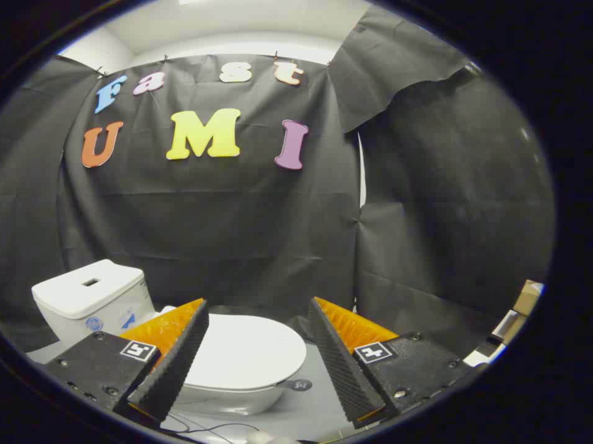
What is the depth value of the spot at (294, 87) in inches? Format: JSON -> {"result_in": 37.0}
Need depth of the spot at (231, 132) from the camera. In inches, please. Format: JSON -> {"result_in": 36.5}
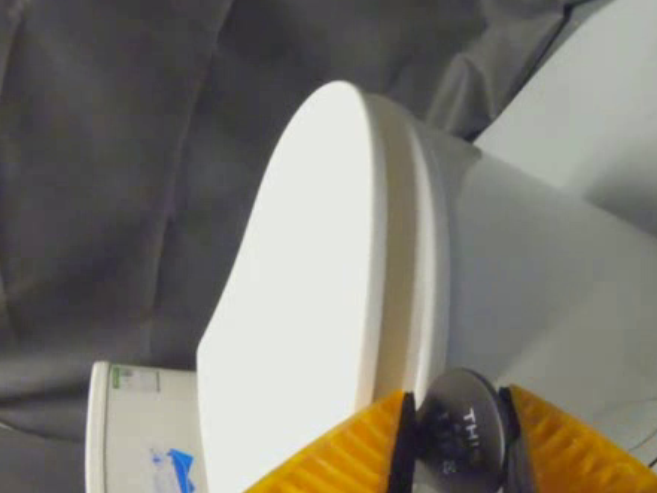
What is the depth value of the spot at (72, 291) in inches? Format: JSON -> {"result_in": 43.1}
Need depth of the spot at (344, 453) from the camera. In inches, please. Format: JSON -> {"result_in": 4.7}
